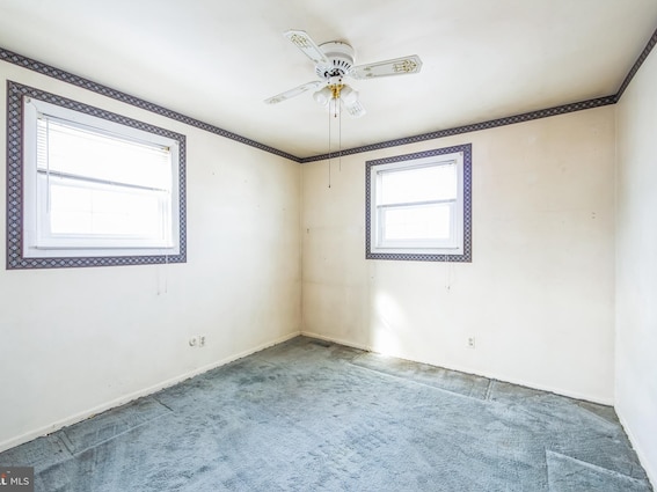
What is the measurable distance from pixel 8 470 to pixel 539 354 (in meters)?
4.08

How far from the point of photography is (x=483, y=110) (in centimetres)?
300

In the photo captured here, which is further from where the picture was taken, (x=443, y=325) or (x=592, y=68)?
(x=443, y=325)

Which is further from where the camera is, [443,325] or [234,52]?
[443,325]

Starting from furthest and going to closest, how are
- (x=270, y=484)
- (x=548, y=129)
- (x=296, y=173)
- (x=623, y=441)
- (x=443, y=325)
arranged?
(x=296, y=173), (x=443, y=325), (x=548, y=129), (x=623, y=441), (x=270, y=484)

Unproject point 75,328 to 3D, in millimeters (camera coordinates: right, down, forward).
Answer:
(-1937, 631, 2410)

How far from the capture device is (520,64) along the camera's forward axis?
2.25 metres

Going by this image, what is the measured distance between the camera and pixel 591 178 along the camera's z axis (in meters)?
2.80

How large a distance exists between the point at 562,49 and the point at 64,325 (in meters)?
3.97

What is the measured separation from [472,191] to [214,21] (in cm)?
275

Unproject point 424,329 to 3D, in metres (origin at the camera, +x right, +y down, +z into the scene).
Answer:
(1.10, 0.95, 3.64)

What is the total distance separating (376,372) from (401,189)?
6.99ft

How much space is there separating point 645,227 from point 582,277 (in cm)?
90

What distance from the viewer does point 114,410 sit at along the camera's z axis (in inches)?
100

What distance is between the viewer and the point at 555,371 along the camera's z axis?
9.66 ft

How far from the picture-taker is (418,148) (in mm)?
3698

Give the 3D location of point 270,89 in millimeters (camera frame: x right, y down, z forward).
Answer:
(-476, -1283, 2602)

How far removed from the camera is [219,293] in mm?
3514

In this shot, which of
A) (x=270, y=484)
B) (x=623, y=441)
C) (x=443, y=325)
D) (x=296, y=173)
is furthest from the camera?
(x=296, y=173)

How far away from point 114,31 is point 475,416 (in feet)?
12.1

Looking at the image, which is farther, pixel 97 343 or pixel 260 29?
pixel 97 343

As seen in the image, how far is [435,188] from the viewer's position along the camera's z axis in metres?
3.64

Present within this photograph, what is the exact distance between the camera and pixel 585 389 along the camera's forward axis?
9.24 ft
